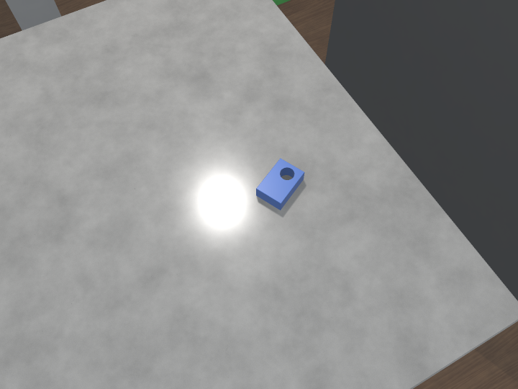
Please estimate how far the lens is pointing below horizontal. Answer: Roughly 62 deg.
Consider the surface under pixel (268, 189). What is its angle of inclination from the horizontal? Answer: Roughly 0 deg.
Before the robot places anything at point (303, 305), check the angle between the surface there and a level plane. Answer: Roughly 0 deg.
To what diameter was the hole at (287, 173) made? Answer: Roughly 2cm.
